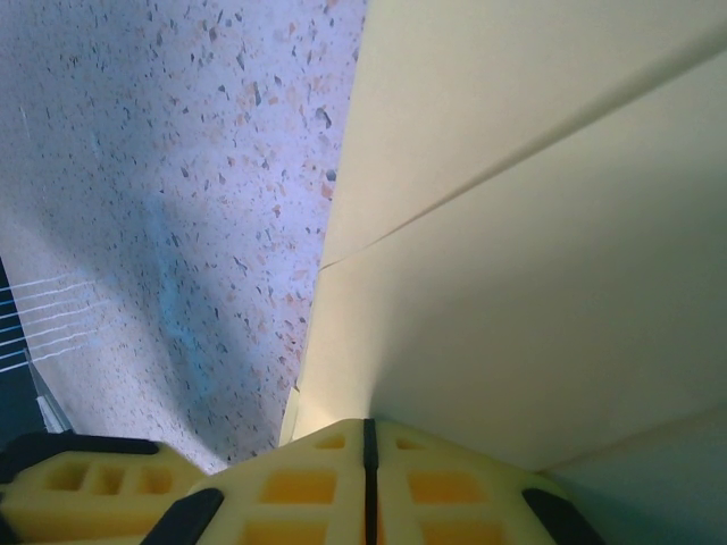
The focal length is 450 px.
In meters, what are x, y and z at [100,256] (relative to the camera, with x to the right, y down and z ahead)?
(-0.128, -0.010, 0.213)

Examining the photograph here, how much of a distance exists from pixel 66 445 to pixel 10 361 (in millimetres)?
569

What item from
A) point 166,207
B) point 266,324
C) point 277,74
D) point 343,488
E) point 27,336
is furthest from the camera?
point 27,336

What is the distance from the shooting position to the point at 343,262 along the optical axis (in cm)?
8.8

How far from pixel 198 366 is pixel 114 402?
6.43 inches

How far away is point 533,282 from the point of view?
0.199ft

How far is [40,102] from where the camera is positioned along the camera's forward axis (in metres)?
0.222

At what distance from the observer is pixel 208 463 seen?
0.178 meters

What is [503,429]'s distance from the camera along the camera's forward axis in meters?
0.070

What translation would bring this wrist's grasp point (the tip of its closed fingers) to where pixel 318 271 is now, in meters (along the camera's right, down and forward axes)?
(-0.011, -0.036, 0.001)

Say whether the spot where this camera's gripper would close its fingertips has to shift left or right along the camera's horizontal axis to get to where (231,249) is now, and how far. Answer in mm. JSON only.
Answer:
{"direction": "left", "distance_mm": 37}

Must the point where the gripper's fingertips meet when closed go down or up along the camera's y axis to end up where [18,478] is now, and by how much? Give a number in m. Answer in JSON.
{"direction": "down", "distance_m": 0.020}

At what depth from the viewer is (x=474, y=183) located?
0.063 m

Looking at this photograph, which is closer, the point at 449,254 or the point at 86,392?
the point at 449,254

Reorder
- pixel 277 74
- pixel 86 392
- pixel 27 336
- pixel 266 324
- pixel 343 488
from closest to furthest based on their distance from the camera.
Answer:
pixel 343 488 < pixel 277 74 < pixel 266 324 < pixel 86 392 < pixel 27 336

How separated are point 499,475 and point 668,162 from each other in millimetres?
48

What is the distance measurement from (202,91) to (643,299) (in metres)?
0.105

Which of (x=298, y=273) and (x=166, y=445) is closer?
(x=298, y=273)

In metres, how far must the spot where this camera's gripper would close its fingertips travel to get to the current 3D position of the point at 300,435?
0.031

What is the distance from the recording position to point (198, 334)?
0.151 meters

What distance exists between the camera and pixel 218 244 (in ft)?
0.405

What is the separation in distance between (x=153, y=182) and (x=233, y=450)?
0.095 metres

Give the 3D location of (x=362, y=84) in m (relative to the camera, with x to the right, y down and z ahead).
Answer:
(0.000, -0.032, 0.073)

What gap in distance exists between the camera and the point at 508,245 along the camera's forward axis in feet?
0.203

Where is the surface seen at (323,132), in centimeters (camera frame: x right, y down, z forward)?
(-0.8, -2.7, 8.2)

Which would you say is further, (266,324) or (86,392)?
(86,392)
